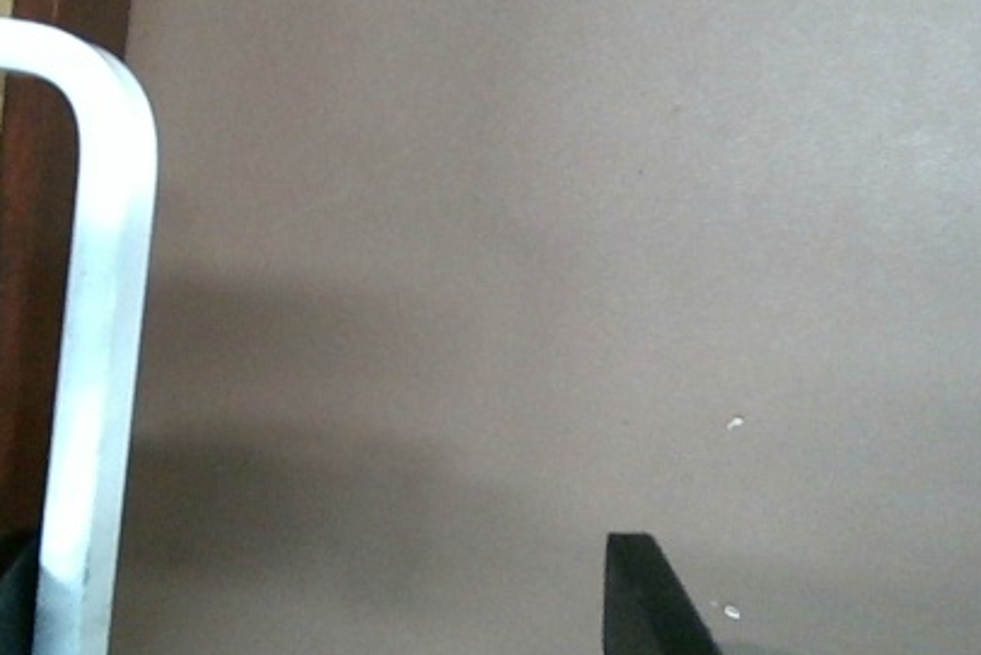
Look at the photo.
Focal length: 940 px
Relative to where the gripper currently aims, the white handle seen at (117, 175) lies 2.9 cm left and 7.2 cm up.
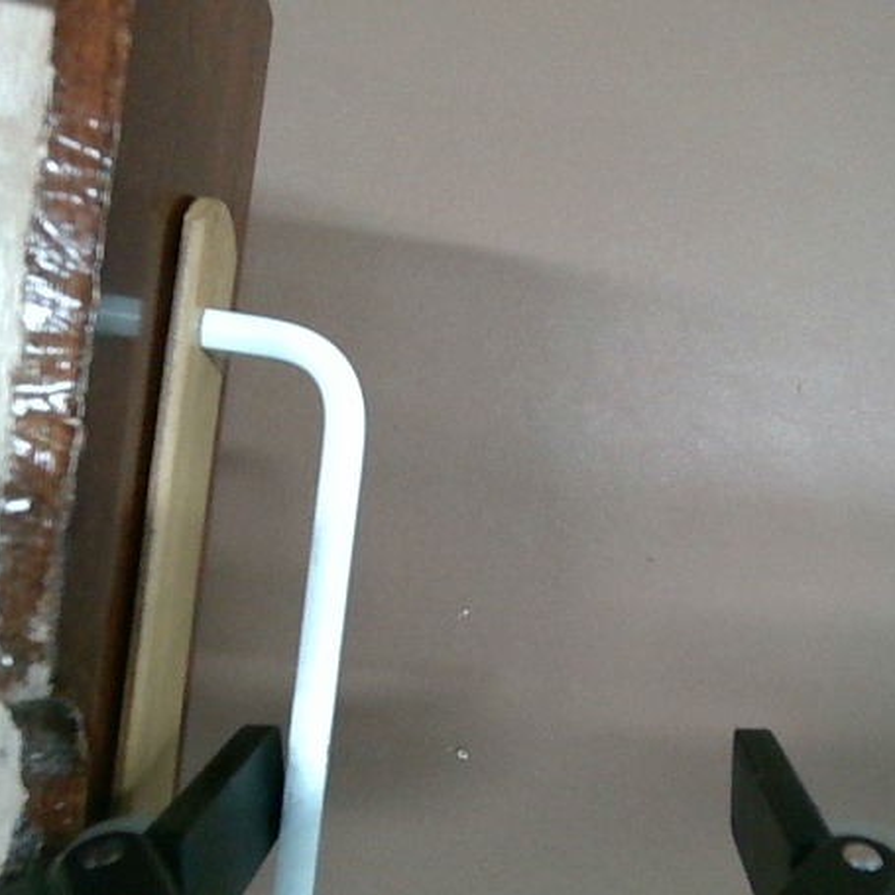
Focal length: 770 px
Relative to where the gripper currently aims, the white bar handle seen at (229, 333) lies 4.8 cm left and 9.1 cm up.
